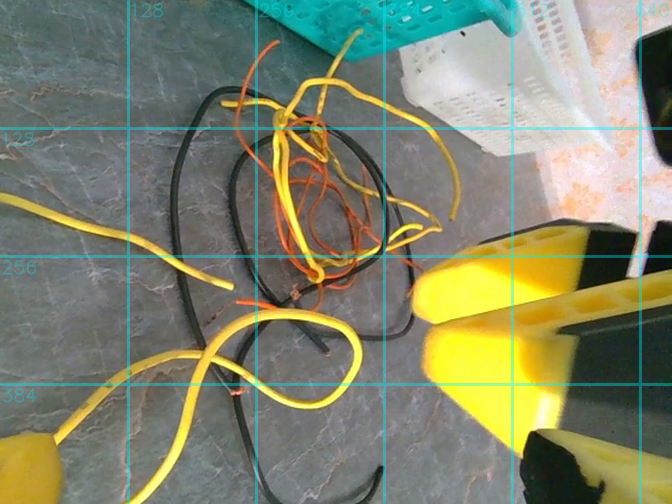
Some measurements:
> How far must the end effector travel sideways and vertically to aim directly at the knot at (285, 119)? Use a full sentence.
Getting the TCP in line with the knot at (285, 119) takes 0.1 inches to the left and 1.8 inches up.
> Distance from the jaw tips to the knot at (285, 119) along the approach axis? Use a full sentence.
The fingertips would draw level with the knot at (285, 119) after a forward move of 5.5 inches.
